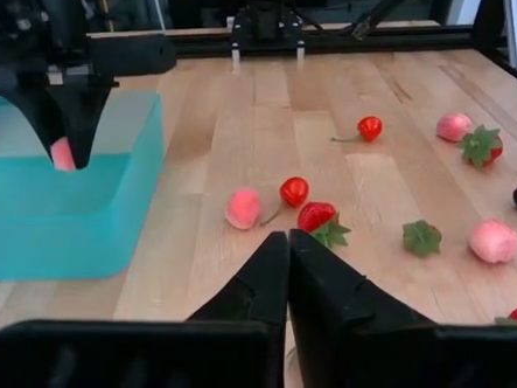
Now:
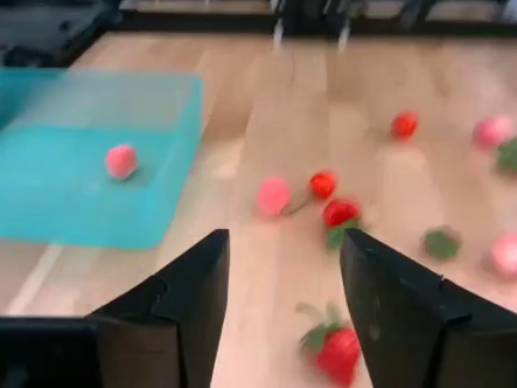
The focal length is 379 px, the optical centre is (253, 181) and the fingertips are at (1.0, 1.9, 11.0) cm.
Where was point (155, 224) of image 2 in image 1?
[118, 248]
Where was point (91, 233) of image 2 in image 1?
[46, 263]
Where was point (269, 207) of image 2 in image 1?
[240, 219]
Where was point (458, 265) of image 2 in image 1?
[441, 258]
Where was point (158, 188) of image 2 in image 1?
[119, 207]
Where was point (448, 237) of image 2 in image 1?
[427, 232]
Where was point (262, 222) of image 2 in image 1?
[233, 235]
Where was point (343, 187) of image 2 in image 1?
[316, 192]
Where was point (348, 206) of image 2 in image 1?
[322, 210]
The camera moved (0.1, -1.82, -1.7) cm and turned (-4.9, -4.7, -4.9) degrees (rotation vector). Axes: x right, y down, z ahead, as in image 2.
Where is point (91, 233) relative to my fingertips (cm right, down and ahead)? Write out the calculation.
Same point in image 1: (46, 263)
Lens distortion: small
Corrected for the turn = (46, 263) rotated by (4.9, 4.7, 4.9) degrees = (82, 211)
Parallax in y = 211 - 233 = -22 px
Pixels from centre = 211 - 181 = 30 px
Depth = (focal length * move down - pixels from centre * move ahead) / parallax = (379 * (-1.82) - 30 * (-1.7)) / (-22) = (-689.78 - (-51)) / (-22) = -638.78 / (-22) = 29.0 cm
Right of the camera = (x - centre x) * depth / focal length = (91 - 253) * 29.0 / 379 = -12.4 cm
Down from the camera = (y - centre y) * depth / focal length = (233 - 181) * 29.0 / 379 = 4.0 cm
From the fingertips = (right, down, depth) - fingertips = (-12.4, 4.0, 29.0) - (1.0, 1.9, 11.0) = (-13.4, 2.1, 18.0) cm
Between the fingers? no
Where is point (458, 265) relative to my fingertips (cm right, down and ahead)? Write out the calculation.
Same point in image 1: (441, 258)
Lens distortion: small
Corrected for the turn = (441, 258) rotated by (4.9, 4.7, 4.9) degrees = (472, 245)
Parallax in y = 245 - 265 = -20 px
Pixels from centre = 245 - 181 = 64 px
Depth = (focal length * move down - pixels from centre * move ahead) / parallax = (379 * (-1.82) - 64 * (-1.7)) / (-20) = (-689.78 - (-108.8)) / (-20) = -580.98 / (-20) = 29.0 cm
Right of the camera ≈ 15.8 cm
Down from the camera ≈ 6.5 cm
From the fingertips = (right, down, depth) - fingertips = (15.8, 6.5, 29.0) - (1.0, 1.9, 11.0) = (14.8, 4.6, 18.0) cm
Between the fingers? no
